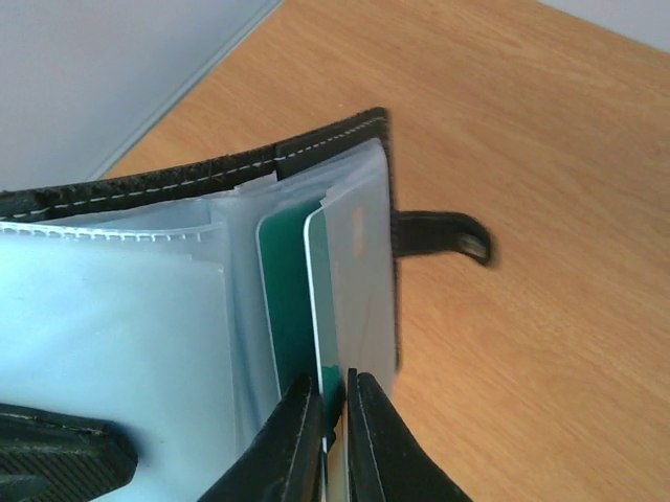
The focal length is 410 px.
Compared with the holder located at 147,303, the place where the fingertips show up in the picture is lower.
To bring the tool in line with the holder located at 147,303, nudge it left.
